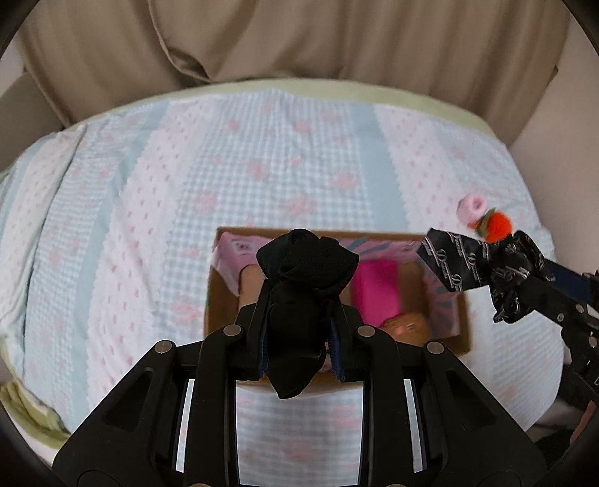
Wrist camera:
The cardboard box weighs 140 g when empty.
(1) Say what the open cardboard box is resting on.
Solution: A patchwork-patterned cloth
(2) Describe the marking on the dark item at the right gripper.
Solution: It has pale, script-like lettering repeated on a black background.
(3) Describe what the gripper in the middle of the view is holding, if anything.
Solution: It is holding a bunched-up piece of plain black fabric.
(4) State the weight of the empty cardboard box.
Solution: 140 g
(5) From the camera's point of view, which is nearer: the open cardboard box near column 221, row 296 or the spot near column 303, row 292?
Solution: The spot near column 303, row 292.
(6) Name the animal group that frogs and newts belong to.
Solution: Amphibians
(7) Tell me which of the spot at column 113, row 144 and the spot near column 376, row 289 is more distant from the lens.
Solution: The spot at column 113, row 144.
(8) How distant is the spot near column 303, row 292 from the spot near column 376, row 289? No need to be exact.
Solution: 10 in.
